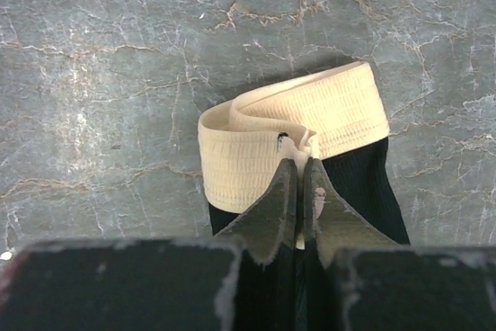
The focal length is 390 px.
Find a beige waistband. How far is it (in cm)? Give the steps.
Position in the image: (321, 107)
Endpoints: (202, 170), (377, 93)
Size in the image = √((377 − 202)² + (170 − 93)²) = 191 px
Physical size ≈ 8.5 cm
Depth = focal length × physical size ÷ size in the image = 390 × 8.5 ÷ 191 = 17.4 cm
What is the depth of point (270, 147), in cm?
15.3
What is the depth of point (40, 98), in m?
0.151
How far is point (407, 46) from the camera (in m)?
0.191
